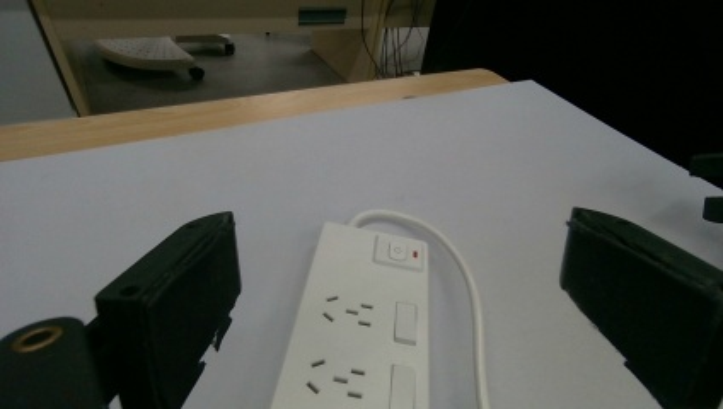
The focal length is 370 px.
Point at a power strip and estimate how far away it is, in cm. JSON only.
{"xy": [358, 333], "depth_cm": 22.9}
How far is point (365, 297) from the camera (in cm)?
24.9
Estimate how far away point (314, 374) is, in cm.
20.7
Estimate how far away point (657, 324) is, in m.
0.07
